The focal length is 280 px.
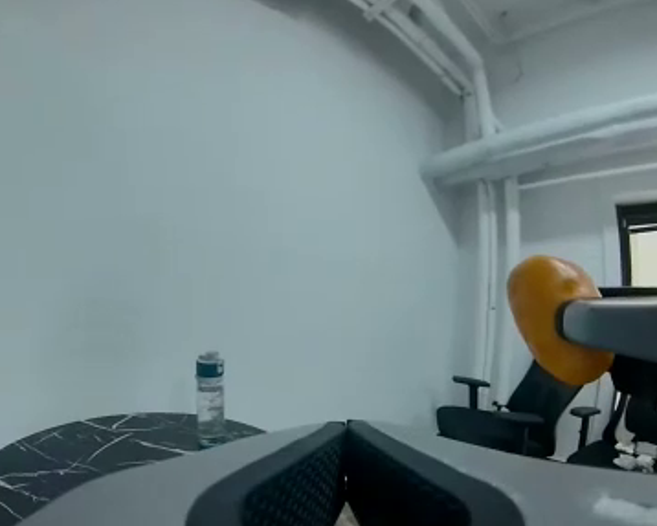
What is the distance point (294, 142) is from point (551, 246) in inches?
66.68

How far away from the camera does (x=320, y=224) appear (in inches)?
52.60

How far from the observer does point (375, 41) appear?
1680 millimetres

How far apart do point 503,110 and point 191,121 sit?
6.487 ft

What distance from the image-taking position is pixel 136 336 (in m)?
0.855

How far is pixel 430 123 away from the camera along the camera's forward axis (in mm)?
1964

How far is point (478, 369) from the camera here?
1.611 m

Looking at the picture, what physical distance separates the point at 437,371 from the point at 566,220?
1.363 m

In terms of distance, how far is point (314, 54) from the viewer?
1.376 metres

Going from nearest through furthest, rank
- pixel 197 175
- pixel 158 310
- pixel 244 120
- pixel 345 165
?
pixel 158 310
pixel 197 175
pixel 244 120
pixel 345 165

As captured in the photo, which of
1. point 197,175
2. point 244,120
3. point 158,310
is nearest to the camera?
point 158,310

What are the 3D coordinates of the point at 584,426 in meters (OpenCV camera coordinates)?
(1.273, 0.807, 0.924)

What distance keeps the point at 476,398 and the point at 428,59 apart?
225.1 centimetres

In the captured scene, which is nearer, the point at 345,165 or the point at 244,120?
the point at 244,120

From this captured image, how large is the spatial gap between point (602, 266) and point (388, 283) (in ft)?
4.456

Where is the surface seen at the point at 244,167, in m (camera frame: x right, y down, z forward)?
(-0.356, -0.408, 1.139)

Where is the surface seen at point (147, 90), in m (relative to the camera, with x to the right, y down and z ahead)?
(-0.718, -0.687, 0.910)

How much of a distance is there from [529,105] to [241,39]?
183.5 cm

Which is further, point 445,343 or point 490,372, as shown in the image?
point 445,343

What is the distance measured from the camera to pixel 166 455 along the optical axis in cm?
55.9

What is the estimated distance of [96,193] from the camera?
81.1 cm

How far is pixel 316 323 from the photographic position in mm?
1282

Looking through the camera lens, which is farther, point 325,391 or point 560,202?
point 560,202
